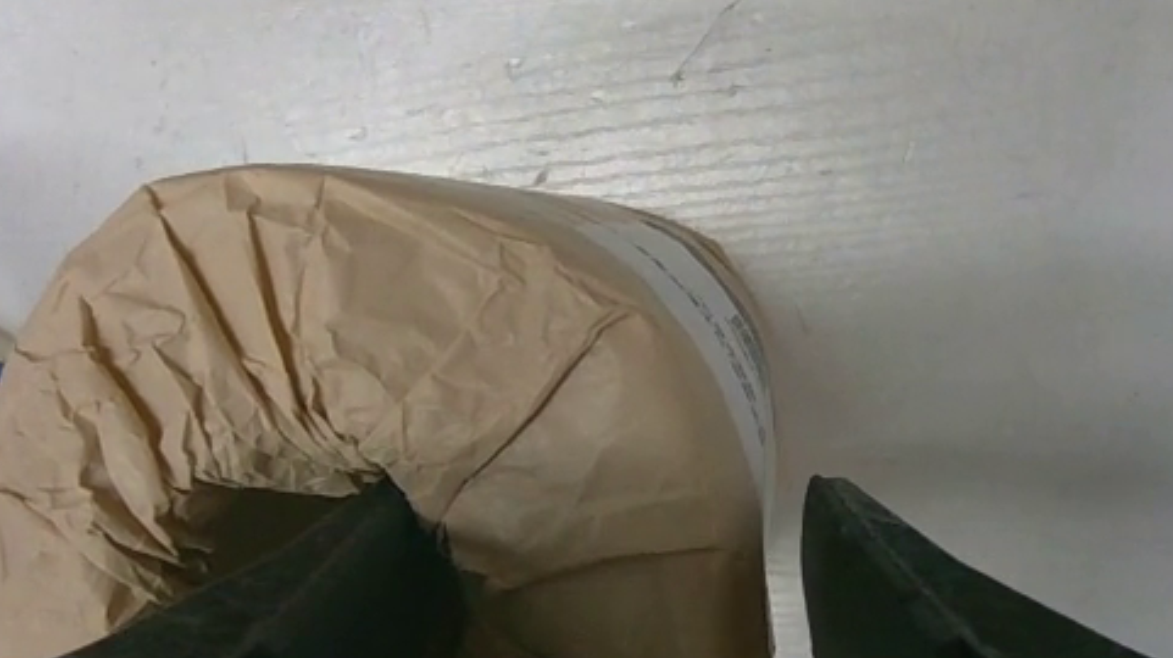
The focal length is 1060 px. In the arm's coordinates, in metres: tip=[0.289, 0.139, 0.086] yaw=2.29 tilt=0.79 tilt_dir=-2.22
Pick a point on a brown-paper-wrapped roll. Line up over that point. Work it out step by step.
Brown-paper-wrapped roll: pixel (320, 332)
Spot straight below the gripper: (616, 491)
Offset right in the image ≈ -0.026 m
Offset up in the image ≈ 0.025 m
Image right, in the arm's axes = (cos(yaw), sin(yaw)) = (cos(2.29), sin(2.29)) = (-0.659, 0.752)
Image up, in the arm's axes = (-sin(yaw), cos(yaw)) = (-0.752, -0.659)
Move = offset right × image right + offset up × image up = -0.026 × (-0.659, 0.752) + 0.025 × (-0.752, -0.659) = (-0.002, -0.036) m
New position = tip + move = (0.289, 0.139) + (-0.002, -0.036) = (0.287, 0.103) m
Distance to move = √((-0.002)² + (-0.036)²) = 0.036 m
Lined up already (within 0.02 m)? 0.036 ≥ 0.02, so no
